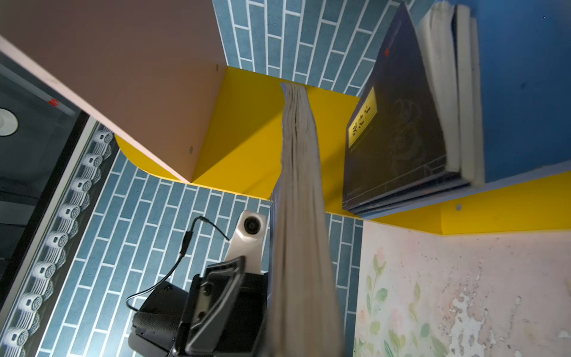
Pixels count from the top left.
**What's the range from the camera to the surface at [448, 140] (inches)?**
Somewhere near 5.1 inches.

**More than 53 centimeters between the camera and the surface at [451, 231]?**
No.

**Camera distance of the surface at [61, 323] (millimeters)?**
It's about 536 millimeters away.

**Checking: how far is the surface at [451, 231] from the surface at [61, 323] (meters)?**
Best guess: 0.927 meters.

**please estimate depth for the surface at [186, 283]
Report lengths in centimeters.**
58.6 centimeters, roughly.

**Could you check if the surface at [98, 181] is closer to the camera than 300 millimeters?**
No.

